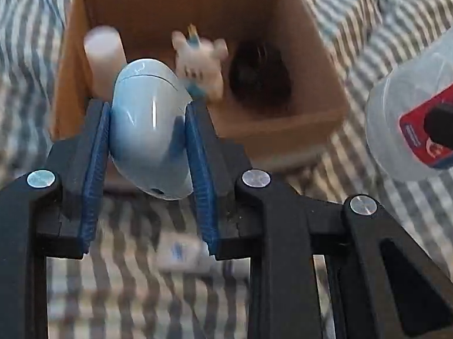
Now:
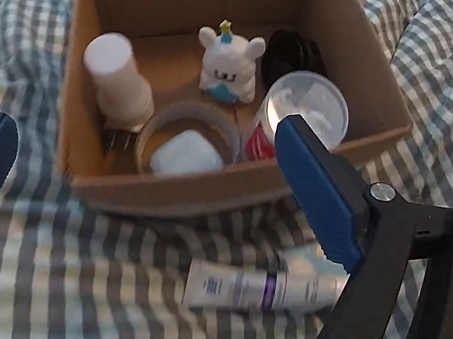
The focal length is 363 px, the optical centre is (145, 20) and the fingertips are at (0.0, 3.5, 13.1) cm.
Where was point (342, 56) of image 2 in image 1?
[299, 60]
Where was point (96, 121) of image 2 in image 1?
[84, 102]
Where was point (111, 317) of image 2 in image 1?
[92, 268]
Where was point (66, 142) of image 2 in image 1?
[57, 121]
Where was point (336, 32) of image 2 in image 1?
[294, 41]
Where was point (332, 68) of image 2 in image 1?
[292, 71]
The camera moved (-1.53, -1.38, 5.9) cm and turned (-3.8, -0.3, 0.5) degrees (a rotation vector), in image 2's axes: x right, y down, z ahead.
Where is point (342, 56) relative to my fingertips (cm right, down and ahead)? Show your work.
Same point in image 1: (299, 60)
Lens distortion: too large to triangulate
Depth ≈ 27.1 cm
Right of the camera ≈ 16.6 cm
Down from the camera ≈ 3.0 cm
From the fingertips = (right, down, depth) - fingertips = (16.6, 3.0, 27.1) - (0.0, 3.5, 13.1) = (16.6, -0.5, 14.0) cm
Between the fingers? no
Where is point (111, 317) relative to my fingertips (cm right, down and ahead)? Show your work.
Same point in image 1: (92, 268)
Lens distortion: too large to triangulate
Depth ≈ 15.5 cm
Right of the camera ≈ -1.9 cm
Down from the camera ≈ 17.1 cm
From the fingertips = (right, down, depth) - fingertips = (-1.9, 17.1, 15.5) - (0.0, 3.5, 13.1) = (-1.9, 13.6, 2.4) cm
Between the fingers? no
